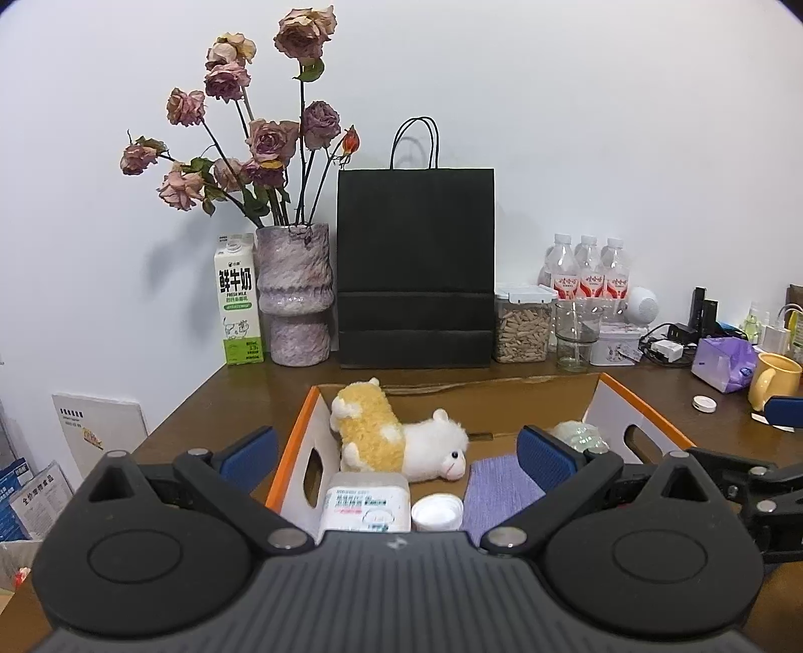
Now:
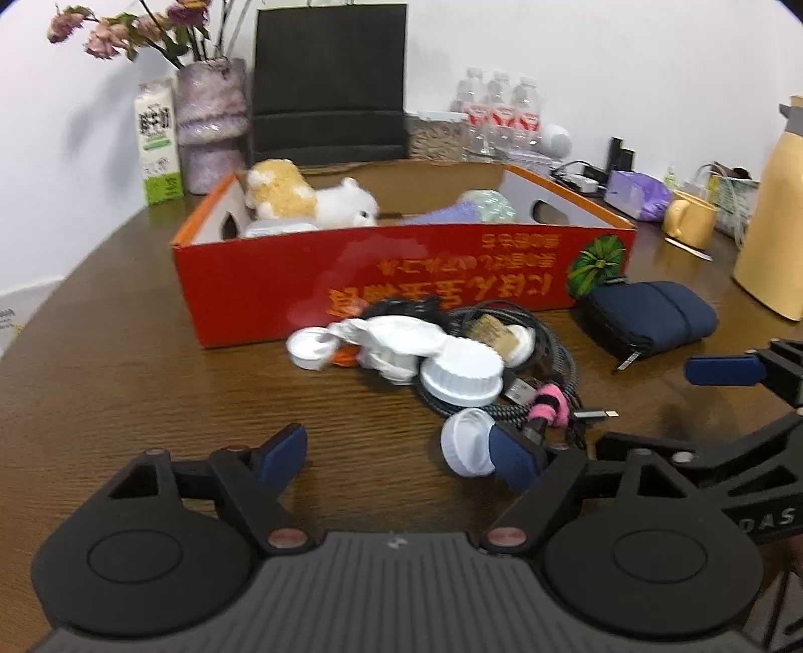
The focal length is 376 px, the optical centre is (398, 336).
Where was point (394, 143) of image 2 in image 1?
[483, 328]
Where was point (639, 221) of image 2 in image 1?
[725, 395]
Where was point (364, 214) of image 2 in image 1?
[454, 454]
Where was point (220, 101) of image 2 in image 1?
[303, 272]
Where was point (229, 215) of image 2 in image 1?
[313, 450]
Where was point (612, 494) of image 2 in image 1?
on the gripper
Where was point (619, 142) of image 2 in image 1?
[702, 292]
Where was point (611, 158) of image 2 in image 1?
[695, 310]
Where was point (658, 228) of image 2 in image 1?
[744, 399]
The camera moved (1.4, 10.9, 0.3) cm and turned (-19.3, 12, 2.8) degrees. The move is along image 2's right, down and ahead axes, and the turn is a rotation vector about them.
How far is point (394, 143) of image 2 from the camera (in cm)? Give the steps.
Same point in image 1: (483, 328)
Lens distortion: too large to triangulate
Depth by eye ≈ 57.9 cm
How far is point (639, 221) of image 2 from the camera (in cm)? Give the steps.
Same point in image 1: (725, 395)
Lens distortion: too large to triangulate
Depth by eye ≈ 54.7 cm
